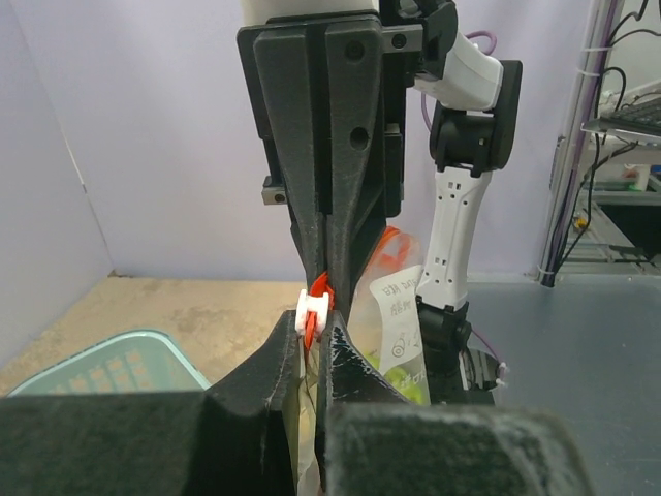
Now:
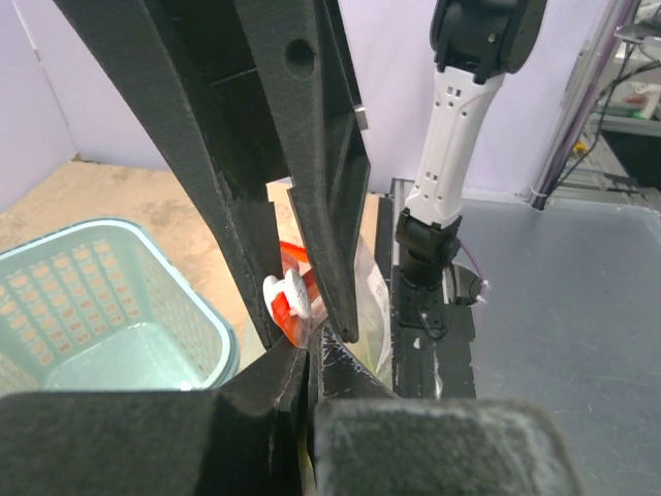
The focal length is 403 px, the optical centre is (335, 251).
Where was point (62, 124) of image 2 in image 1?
[101, 245]
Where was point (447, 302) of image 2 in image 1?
[467, 388]
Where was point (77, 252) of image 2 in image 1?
[111, 364]
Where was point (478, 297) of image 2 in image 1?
[498, 380]
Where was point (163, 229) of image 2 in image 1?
[189, 335]
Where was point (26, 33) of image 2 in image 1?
[78, 175]
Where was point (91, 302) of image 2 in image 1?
hidden
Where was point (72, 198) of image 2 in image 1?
[107, 312]
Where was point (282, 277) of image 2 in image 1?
moved
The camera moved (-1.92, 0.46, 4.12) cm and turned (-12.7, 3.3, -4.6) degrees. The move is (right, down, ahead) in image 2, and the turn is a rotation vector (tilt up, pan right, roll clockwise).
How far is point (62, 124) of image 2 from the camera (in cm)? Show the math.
Same point in image 1: (101, 245)
Lens distortion: small
Without the rotation = (101, 245) rotated by (12.7, -3.3, 4.6) degrees = (65, 131)
Disparity in y = 131 - 124 = 7 px, too small to triangulate
Depth by eye ≈ 87.6 cm
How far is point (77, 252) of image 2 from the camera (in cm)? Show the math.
Same point in image 1: (111, 364)
Lens distortion: small
Without the rotation = (111, 364) rotated by (12.7, -3.3, 4.6) degrees = (83, 255)
Disparity in x = 83 - 77 = 6 px, too small to triangulate
Depth by eye ≈ 48.8 cm
